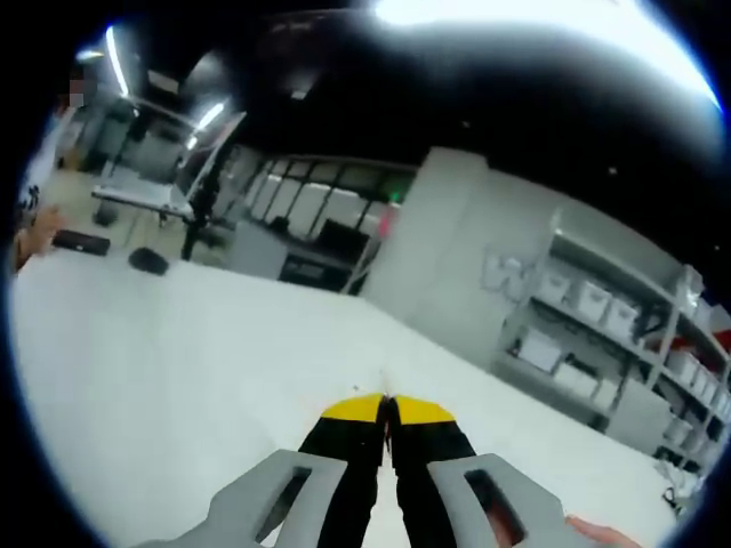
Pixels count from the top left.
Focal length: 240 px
### Estimate the camera's range to point [439, 220]. [m]
approximately 2.57 m

### Check whether the distance from the camera to point [260, 285] is below 0.4 m. Yes or no?
no

### If I drew a straight line from point [439, 220] to point [371, 175], how long would it be? [m]
approximately 1.71 m

### Of point [200, 289] and point [516, 243], is the latter farther from the camera? Yes or no?
yes

